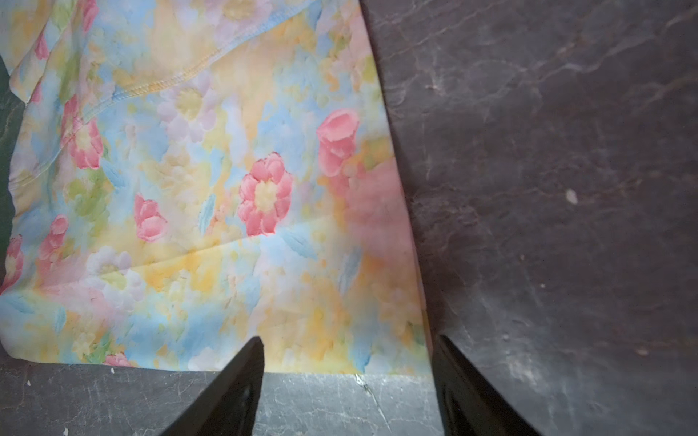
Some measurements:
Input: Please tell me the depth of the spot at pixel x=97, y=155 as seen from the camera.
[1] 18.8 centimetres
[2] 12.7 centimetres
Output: 1
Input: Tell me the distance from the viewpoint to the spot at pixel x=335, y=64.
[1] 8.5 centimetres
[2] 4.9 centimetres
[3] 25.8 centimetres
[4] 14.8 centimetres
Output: 4
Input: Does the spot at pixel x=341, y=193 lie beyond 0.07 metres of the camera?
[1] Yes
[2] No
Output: 1
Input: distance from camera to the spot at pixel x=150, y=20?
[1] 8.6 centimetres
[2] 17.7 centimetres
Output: 2
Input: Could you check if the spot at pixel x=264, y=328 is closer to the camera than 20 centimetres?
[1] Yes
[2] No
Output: 1
